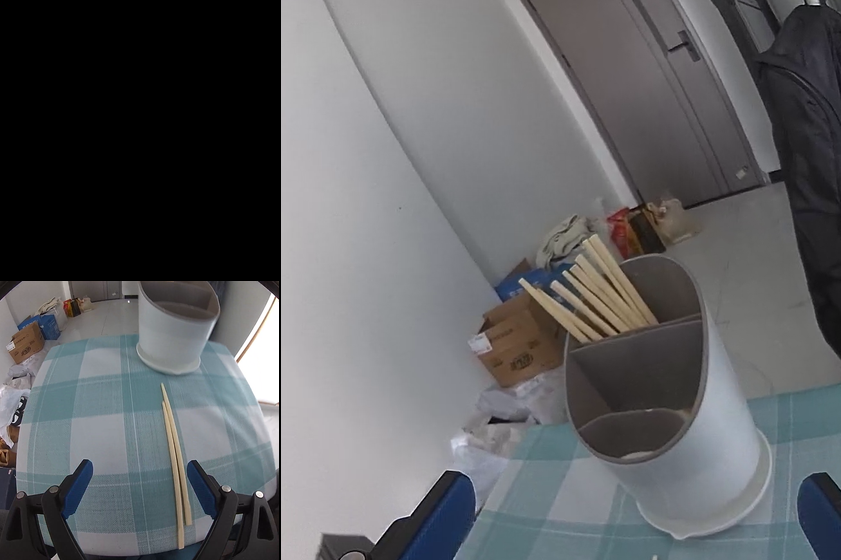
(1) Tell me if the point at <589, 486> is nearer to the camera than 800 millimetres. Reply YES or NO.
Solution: YES
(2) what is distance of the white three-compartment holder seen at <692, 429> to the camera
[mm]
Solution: About 193 millimetres
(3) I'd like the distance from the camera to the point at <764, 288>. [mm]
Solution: About 1225 millimetres
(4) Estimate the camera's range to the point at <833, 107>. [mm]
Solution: About 284 millimetres
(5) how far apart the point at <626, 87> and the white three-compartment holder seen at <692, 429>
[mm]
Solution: About 2509 millimetres
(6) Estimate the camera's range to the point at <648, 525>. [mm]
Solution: About 266 millimetres
